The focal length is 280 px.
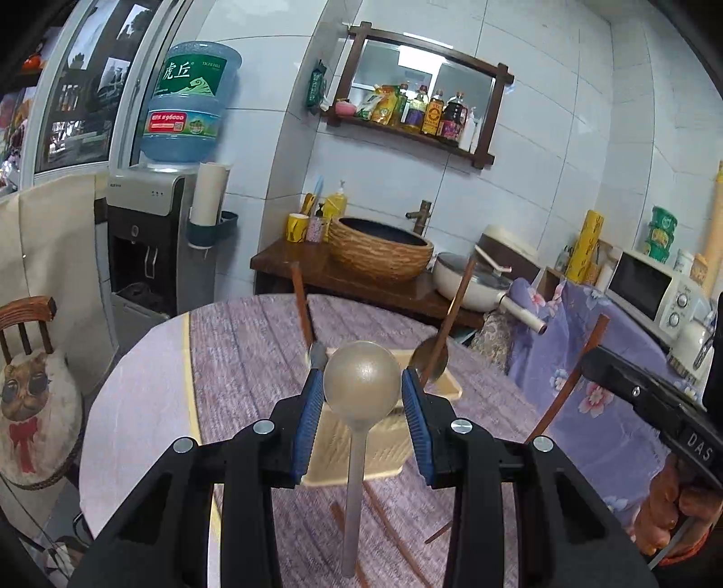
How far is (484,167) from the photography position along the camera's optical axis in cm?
105.8

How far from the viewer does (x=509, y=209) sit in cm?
112.5

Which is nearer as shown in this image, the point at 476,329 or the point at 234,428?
the point at 234,428

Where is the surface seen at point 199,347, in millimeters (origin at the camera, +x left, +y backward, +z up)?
(271, -399, -71)

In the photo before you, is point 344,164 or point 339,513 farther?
point 344,164

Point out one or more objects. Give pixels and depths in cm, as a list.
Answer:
- metal spoon (361, 377): 11.9 cm

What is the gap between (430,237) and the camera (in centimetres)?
121.2

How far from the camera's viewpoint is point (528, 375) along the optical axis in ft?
2.580

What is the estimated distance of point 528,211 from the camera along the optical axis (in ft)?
3.663

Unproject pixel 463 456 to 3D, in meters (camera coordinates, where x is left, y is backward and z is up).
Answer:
(-0.029, -0.067, -0.044)

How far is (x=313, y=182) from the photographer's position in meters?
1.138

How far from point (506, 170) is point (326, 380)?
1324 millimetres

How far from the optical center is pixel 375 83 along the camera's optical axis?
936 millimetres

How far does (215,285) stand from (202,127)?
0.577m

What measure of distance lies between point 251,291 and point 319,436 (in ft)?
2.726

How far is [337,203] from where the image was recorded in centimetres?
111.2

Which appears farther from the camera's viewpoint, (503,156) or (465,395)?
(503,156)

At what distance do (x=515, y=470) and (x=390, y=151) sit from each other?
123.0 cm
